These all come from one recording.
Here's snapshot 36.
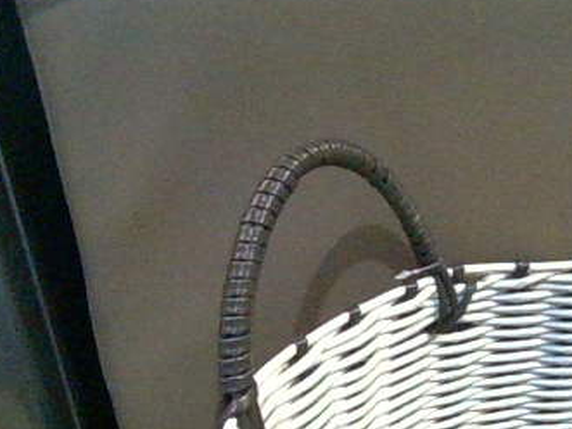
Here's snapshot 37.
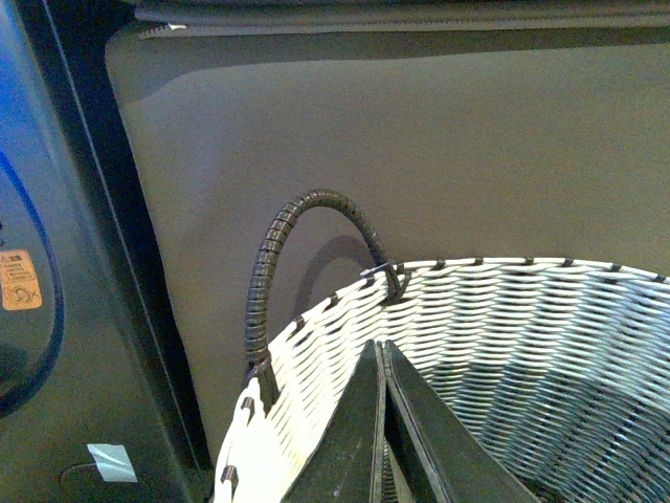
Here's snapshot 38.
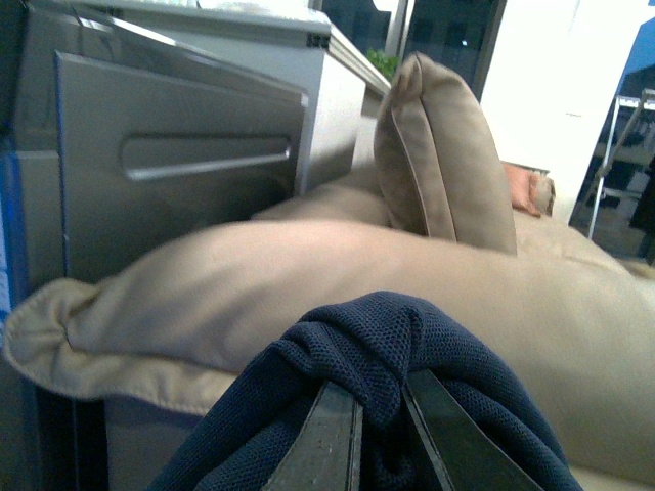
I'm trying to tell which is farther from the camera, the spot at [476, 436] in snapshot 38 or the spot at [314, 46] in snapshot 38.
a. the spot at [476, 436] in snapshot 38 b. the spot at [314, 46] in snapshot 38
b
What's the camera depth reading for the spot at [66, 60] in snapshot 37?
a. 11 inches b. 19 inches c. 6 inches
a
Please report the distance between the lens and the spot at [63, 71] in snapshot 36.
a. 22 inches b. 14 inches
b
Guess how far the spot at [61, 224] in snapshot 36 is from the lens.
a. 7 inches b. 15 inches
b
